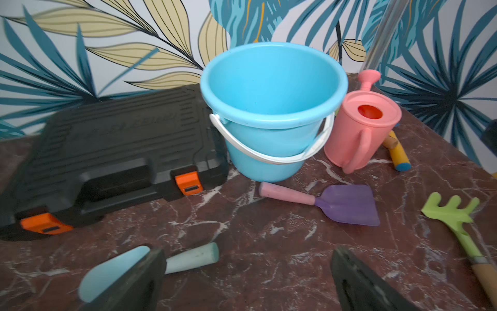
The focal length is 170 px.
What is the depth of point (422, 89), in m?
0.499
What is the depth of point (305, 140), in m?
0.267
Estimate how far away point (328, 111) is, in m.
0.214
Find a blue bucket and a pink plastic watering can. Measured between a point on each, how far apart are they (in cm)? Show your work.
Blue bucket: pixel (273, 86), depth ≈ 37.8 cm
Pink plastic watering can: pixel (370, 113), depth ≈ 32.3 cm
Gap across the image ≈ 18.4 cm
Depth gap = 37.8 − 32.3 = 5.5 cm
Straight-line distance = √(gap across the image² + depth gap²) = √(18.4² + 5.5²) = 19.2 cm
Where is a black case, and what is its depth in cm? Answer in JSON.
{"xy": [111, 152], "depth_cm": 32.1}
